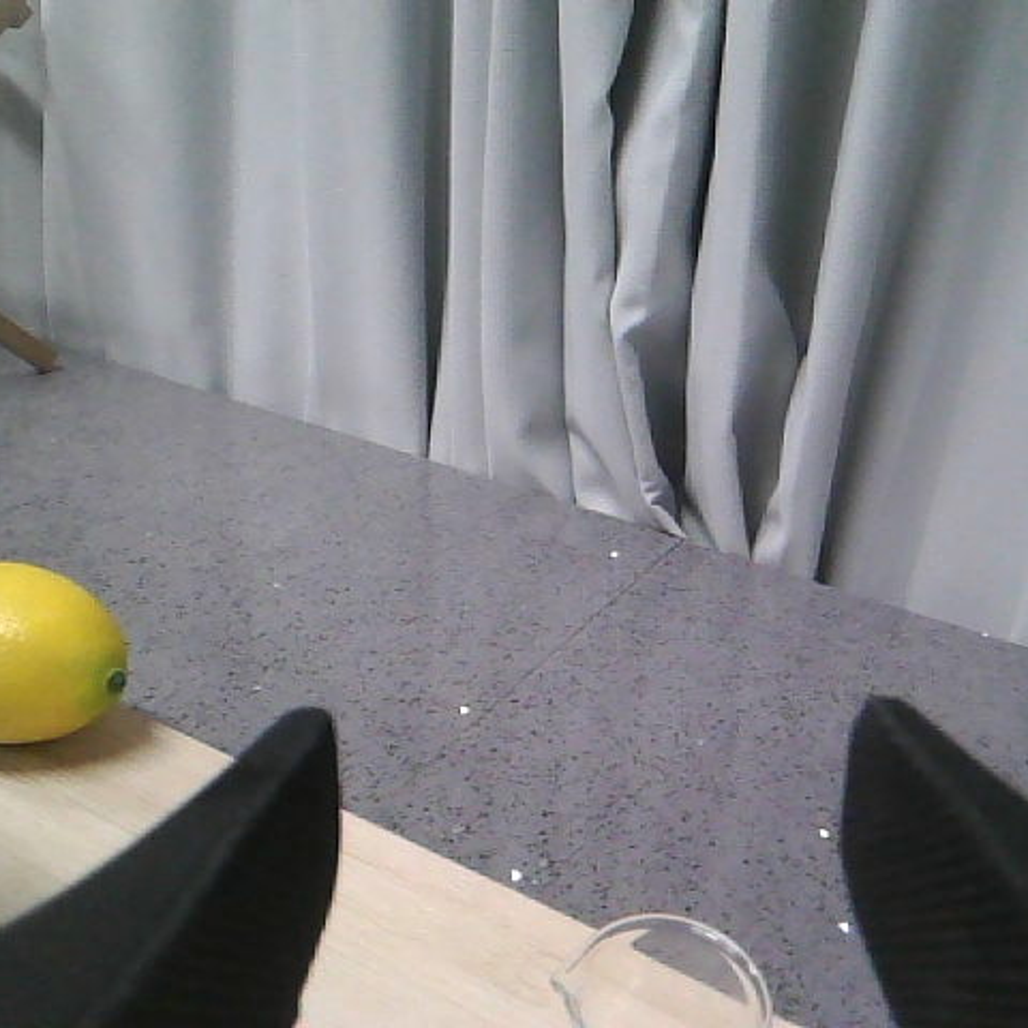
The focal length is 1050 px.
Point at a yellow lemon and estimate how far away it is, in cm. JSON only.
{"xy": [22, 658], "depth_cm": 36.1}
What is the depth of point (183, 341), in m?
0.816
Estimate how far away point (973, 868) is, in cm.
8.4
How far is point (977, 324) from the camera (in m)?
0.562
